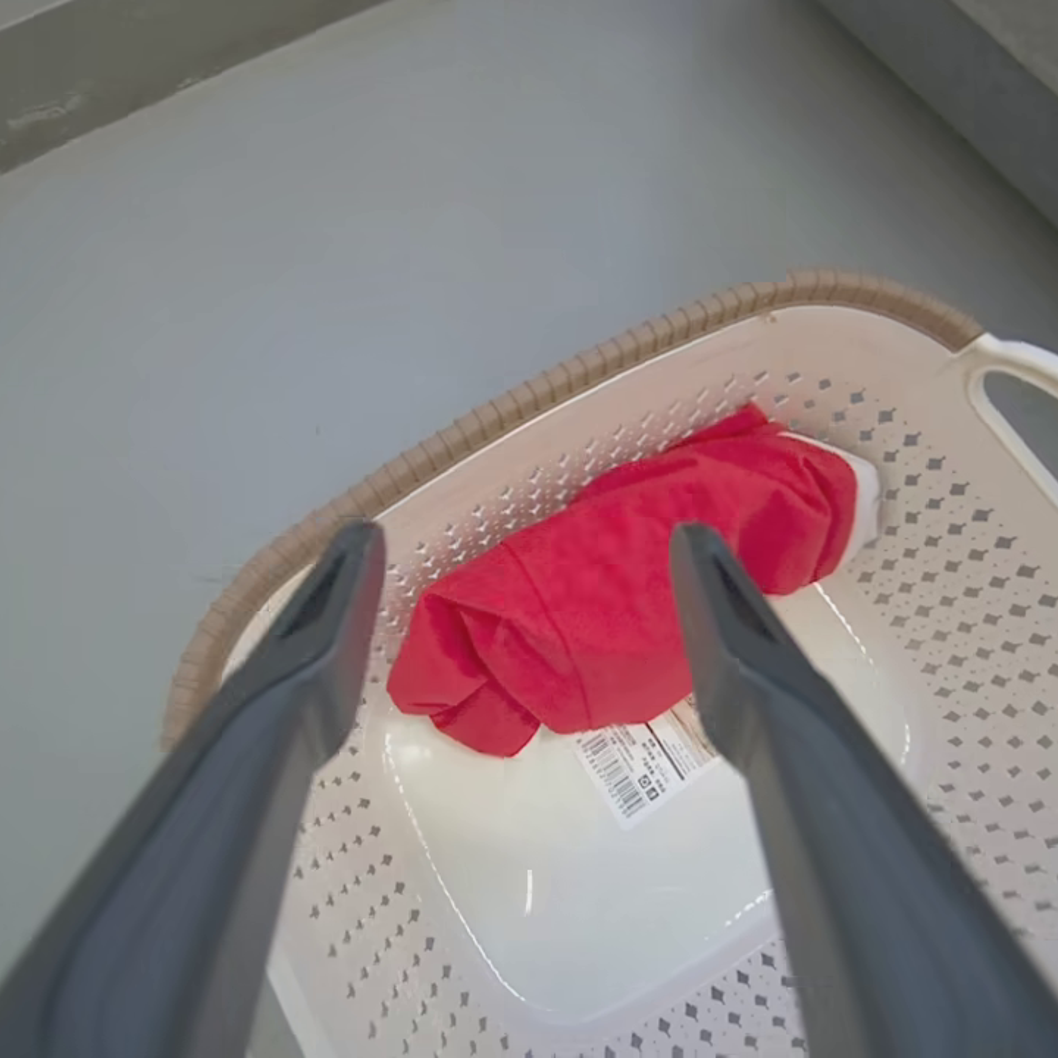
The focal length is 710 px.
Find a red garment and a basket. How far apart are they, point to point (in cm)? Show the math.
Red garment: pixel (623, 587), depth ≈ 27.2 cm
Basket: pixel (1033, 661), depth ≈ 26.5 cm
Gap in the image plane ≈ 15.8 cm
Depth gap = 27.2 − 26.5 = 0.7 cm
Straight-line distance = √(gap in the image plane² + depth gap²) = √(15.8² + 0.7²) = 15.8 cm
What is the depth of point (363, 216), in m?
0.421
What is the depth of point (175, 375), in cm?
38.6
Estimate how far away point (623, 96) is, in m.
0.458
